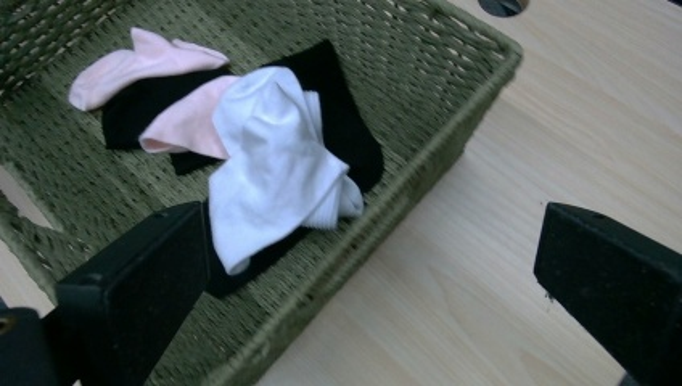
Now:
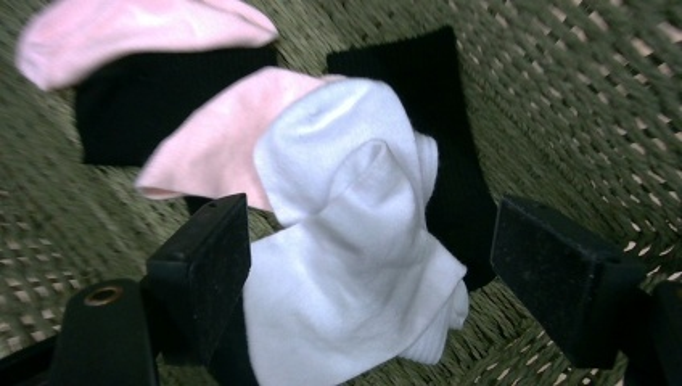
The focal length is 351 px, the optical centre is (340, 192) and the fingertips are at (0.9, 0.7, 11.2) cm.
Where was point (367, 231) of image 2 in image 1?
[274, 135]
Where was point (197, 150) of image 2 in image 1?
[177, 119]
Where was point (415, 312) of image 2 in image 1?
[314, 187]
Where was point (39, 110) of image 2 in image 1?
[80, 125]
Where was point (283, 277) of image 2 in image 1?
[233, 185]
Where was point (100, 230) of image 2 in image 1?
[116, 193]
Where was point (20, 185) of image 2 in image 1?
[64, 172]
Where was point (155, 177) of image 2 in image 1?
[151, 132]
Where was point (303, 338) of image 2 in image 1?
[246, 220]
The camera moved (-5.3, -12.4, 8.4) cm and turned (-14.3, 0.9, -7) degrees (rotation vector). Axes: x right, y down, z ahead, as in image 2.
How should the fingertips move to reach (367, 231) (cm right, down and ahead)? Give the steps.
Same point in image 1: (274, 135)
Lens distortion: small
With the camera's turn undone = (274, 135) rotated by (14.3, -0.9, 7) degrees = (276, 30)
Disparity in y = 30 - 231 = -201 px
Pixels from centre = 30 - 192 = -162 px
Depth = (focal length × move down - pixels from centre × move ahead) / disparity = (351 × (-12.4) - (-162) × 8.4) / (-201) = (-4352.4 - (-1360.8)) / (-201) = -2991.6 / (-201) = 14.9 cm
Right of the camera = (x - centre x) × depth / focal length = (367 - 340) × 14.9 / 351 = 1.1 cm
Down from the camera = (y - centre y) × depth / focal length = (231 - 192) × 14.9 / 351 = 1.7 cm
From the fingertips = (right, down, depth) - fingertips = (1.1, 1.7, 14.9) - (0.9, 0.7, 11.2) = (0.2, 1.0, 3.7) cm
Between the fingers? no
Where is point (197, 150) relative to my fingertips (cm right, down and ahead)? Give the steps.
Same point in image 1: (177, 119)
Lens distortion: small
With the camera's turn undone = (177, 119) rotated by (14.3, -0.9, 7) degrees = (171, -3)
Disparity in y = -3 - 150 = -153 px
Pixels from centre = -3 - 192 = -195 px
Depth = (focal length × move down - pixels from centre × move ahead) / disparity = (351 × (-12.4) - (-195) × 8.4) / (-153) = (-4352.4 - (-1638)) / (-153) = -2714.4 / (-153) = 17.7 cm
Right of the camera = (x - centre x) × depth / focal length = (197 - 340) × 17.7 / 351 = -7.2 cm
Down from the camera = (y - centre y) × depth / focal length = (150 - 192) × 17.7 / 351 = -2.1 cm
From the fingertips = (right, down, depth) - fingertips = (-7.2, -2.1, 17.7) - (0.9, 0.7, 11.2) = (-8.1, -2.8, 6.5) cm
Between the fingers? no
